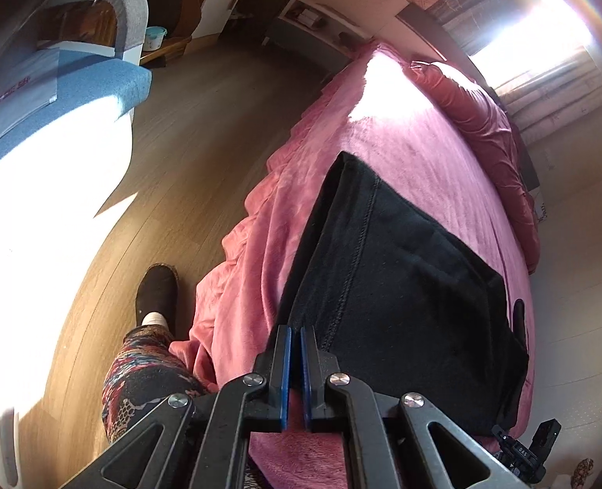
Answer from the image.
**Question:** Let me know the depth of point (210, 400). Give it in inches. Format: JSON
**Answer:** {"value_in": 2.5}

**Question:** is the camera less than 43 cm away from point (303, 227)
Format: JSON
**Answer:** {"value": true}

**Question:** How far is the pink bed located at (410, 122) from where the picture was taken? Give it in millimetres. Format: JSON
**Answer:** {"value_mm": 416}

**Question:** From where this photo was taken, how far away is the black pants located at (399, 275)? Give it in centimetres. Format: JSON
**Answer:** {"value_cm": 18.6}

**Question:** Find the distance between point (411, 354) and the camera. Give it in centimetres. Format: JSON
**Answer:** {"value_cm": 16.1}

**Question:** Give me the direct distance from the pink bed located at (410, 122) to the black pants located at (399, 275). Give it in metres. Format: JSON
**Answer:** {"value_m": 0.391}

